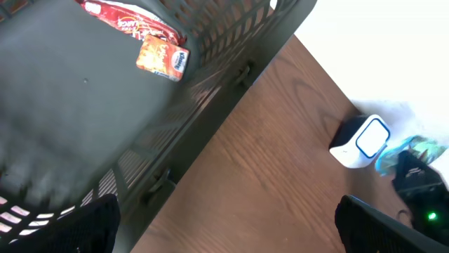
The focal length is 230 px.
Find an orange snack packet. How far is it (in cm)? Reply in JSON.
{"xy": [163, 58], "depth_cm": 36.5}
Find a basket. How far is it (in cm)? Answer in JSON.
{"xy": [108, 127], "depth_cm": 35.5}
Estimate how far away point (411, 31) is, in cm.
42.1
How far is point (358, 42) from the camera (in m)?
0.50
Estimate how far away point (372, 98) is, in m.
0.59
